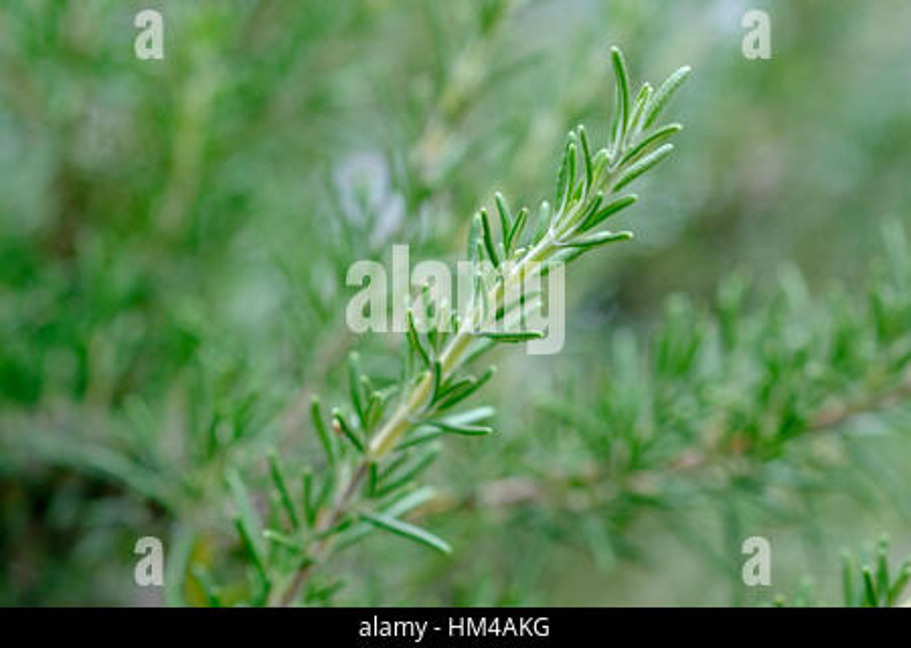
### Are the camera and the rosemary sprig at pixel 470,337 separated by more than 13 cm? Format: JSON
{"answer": true}

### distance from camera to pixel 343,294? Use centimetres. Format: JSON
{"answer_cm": 37.1}

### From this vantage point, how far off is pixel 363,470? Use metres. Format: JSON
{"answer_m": 0.284}

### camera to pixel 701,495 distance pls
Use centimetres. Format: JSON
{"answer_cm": 36.4}

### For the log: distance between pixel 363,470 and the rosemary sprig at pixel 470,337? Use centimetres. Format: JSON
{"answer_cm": 4.1}

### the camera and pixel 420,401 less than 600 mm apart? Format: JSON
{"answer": true}

